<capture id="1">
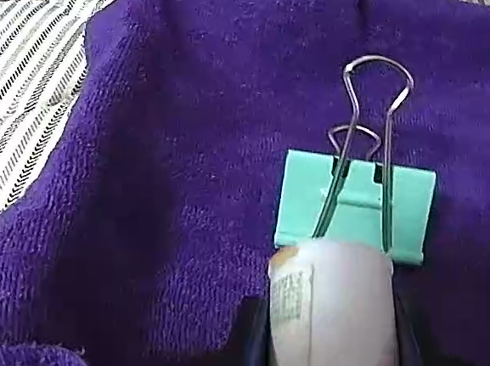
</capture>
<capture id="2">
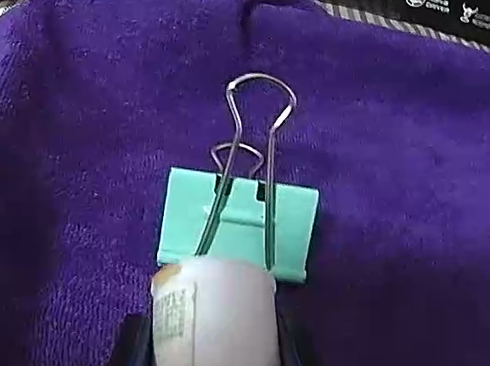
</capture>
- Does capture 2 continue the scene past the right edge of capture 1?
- Yes
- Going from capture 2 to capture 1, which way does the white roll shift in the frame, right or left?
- Right
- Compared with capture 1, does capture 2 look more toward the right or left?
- Right
